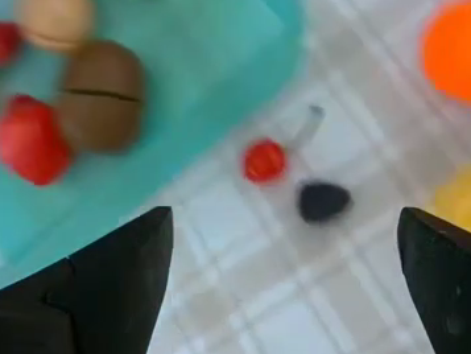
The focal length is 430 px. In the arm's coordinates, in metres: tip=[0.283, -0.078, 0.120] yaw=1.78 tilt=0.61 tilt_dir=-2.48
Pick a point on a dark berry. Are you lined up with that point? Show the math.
Dark berry: pixel (325, 201)
Spot straight below the gripper: (338, 231)
Error right in the image ≈ -0.004 m
Error up in the image ≈ 0.014 m
Image right, in the arm's axes = (cos(yaw), sin(yaw)) = (cos(1.78), sin(1.78)) = (-0.208, 0.978)
Image up, in the arm's axes = (-sin(yaw), cos(yaw)) = (-0.978, -0.208)
Move = error right × image right + error up × image up = -0.004 × (-0.208, 0.978) + 0.014 × (-0.978, -0.208) = (-0.013, -0.007) m
Goal = tip + move = (0.283, -0.078) + (-0.013, -0.007) = (0.270, -0.085) m
Length of the move = √((-0.013)² + (-0.007)²) = 0.015 m
Lined up (within 0.02 m)? 0.015 < 0.02, so yes
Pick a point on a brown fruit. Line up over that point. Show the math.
Brown fruit: pixel (102, 94)
Spot straight below the gripper: (338, 231)
Error right in the image ≈ -0.115 m
Error up in the image ≈ 0.071 m
Image right, in the arm's axes = (cos(yaw), sin(yaw)) = (cos(1.78), sin(1.78)) = (-0.208, 0.978)
Image up, in the arm's axes = (-sin(yaw), cos(yaw)) = (-0.978, -0.208)
Move = error right × image right + error up × image up = -0.115 × (-0.208, 0.978) + 0.071 × (-0.978, -0.208) = (-0.046, -0.127) m
Goal = tip + move = (0.283, -0.078) + (-0.046, -0.127) = (0.237, -0.205) m
Length of the move = √((-0.046)² + (-0.127)²) = 0.135 m
Lined up before the move (within 0.02 m)? 0.135 ≥ 0.02, so no
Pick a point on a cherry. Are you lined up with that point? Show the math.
Cherry: pixel (265, 159)
Spot straight below the gripper: (338, 231)
Error right in the image ≈ -0.034 m
Error up in the image ≈ 0.037 m
Image right, in the arm's axes = (cos(yaw), sin(yaw)) = (cos(1.78), sin(1.78)) = (-0.208, 0.978)
Image up, in the arm's axes = (-sin(yaw), cos(yaw)) = (-0.978, -0.208)
Move = error right × image right + error up × image up = -0.034 × (-0.208, 0.978) + 0.037 × (-0.978, -0.208) = (-0.029, -0.041) m
Goal = tip + move = (0.283, -0.078) + (-0.029, -0.041) = (0.254, -0.119) m
Length of the move = √((-0.029)² + (-0.041)²) = 0.050 m
Lined up (within 0.02 m)? 0.050 ≥ 0.02, so no
